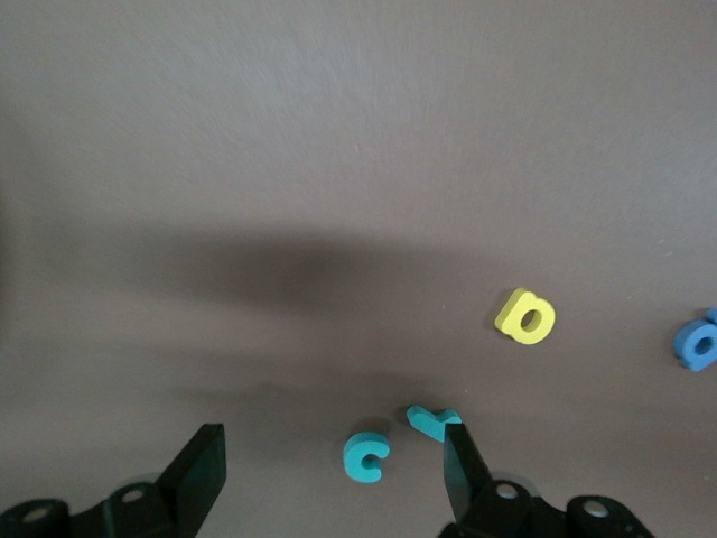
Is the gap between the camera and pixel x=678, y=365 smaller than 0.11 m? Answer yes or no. No.
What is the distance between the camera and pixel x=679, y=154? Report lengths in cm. 21.3 cm.
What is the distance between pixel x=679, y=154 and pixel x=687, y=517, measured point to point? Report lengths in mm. 221 mm.
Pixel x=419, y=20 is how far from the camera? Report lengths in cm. 18.3 cm.
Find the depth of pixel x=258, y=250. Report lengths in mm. 196 mm.
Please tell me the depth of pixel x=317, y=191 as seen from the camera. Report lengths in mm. 193 mm.
